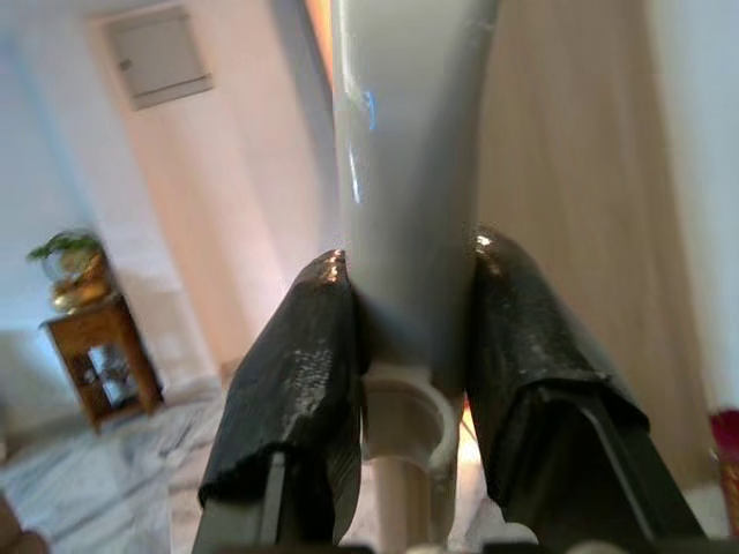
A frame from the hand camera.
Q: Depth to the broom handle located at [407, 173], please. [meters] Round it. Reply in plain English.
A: Approximately 0.06 metres.
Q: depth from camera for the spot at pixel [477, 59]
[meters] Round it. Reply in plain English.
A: Somewhere near 0.06 metres.
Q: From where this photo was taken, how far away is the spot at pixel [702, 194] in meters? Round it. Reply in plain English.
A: Approximately 0.87 metres.
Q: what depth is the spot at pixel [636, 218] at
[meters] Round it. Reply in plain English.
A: Its depth is about 0.93 metres.
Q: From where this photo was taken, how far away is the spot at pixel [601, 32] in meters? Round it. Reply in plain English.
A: 0.85 metres from the camera.
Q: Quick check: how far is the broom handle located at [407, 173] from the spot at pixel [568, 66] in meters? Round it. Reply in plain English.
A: roughly 0.94 metres
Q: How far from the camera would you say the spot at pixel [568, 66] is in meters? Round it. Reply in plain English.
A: Depth: 0.85 metres.
